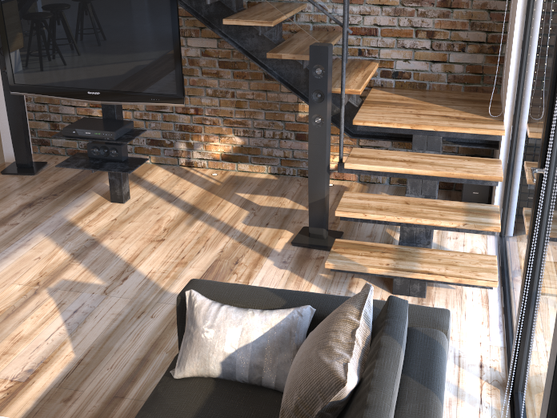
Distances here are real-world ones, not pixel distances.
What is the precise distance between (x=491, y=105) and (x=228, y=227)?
187 cm

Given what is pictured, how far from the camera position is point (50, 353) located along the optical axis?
10.9ft

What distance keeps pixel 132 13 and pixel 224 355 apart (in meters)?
2.54

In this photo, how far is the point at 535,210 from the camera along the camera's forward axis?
8.75 feet

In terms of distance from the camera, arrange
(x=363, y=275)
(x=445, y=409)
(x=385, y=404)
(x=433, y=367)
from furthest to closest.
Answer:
1. (x=363, y=275)
2. (x=445, y=409)
3. (x=433, y=367)
4. (x=385, y=404)

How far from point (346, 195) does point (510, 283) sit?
41.2 inches

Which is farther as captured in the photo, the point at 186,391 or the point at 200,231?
the point at 200,231

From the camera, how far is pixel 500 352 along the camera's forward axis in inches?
129

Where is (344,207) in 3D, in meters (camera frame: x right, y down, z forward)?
(0.37, -0.01, 3.91)

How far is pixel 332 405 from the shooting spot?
202cm

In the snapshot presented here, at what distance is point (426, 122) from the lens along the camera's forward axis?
415 cm

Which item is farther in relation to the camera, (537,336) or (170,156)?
(170,156)

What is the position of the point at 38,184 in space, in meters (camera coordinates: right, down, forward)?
(-1.75, -0.18, 5.29)

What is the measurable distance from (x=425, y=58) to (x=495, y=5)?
22.5 inches

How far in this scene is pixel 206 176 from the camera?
17.8 feet

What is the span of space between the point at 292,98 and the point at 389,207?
1.59 metres

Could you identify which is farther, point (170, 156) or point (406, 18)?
point (170, 156)

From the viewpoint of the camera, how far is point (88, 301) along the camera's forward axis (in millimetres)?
3739

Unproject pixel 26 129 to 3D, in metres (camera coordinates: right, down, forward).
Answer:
(-1.91, -0.60, 5.45)

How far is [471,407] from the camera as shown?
2.91 meters

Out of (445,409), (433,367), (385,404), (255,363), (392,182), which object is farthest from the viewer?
(392,182)

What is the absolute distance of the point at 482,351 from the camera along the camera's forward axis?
3.28 metres

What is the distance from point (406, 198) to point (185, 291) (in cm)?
182
